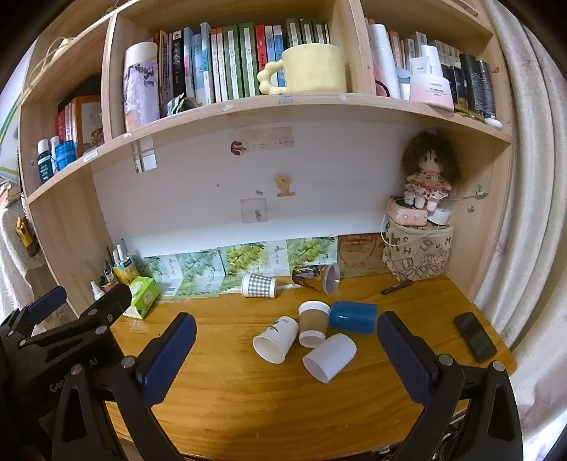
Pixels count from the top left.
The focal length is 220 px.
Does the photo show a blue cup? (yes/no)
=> Yes.
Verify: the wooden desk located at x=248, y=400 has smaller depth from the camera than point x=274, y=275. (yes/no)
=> Yes.
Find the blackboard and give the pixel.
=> Not found.
